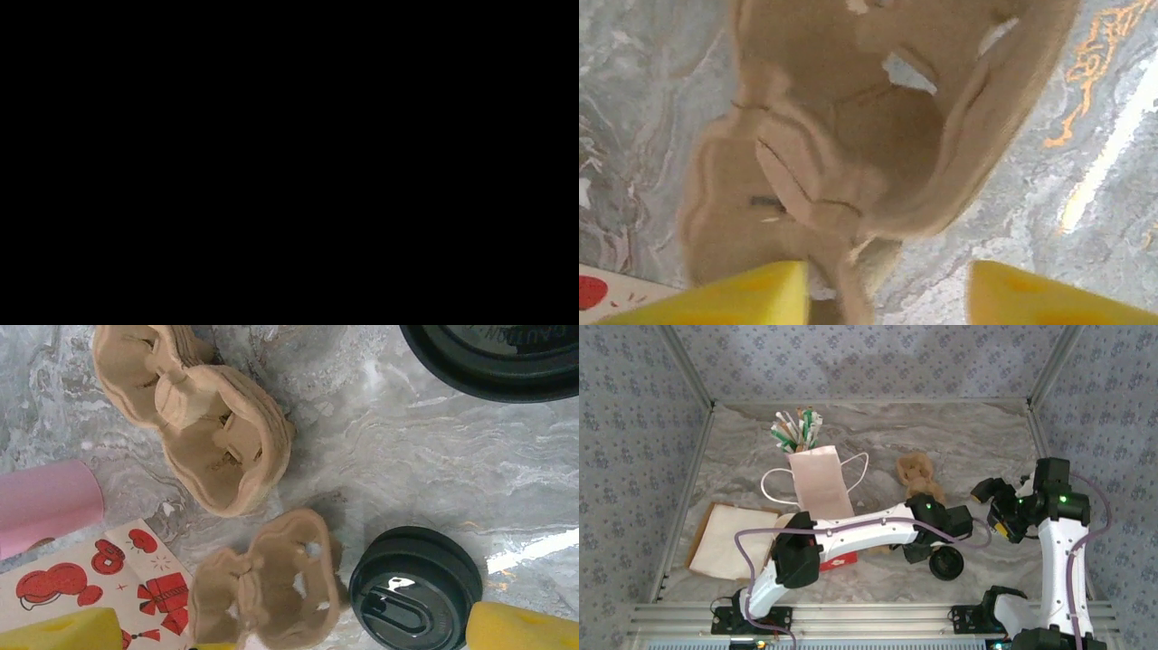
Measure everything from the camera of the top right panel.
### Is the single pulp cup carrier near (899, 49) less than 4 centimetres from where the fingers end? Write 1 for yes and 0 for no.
0

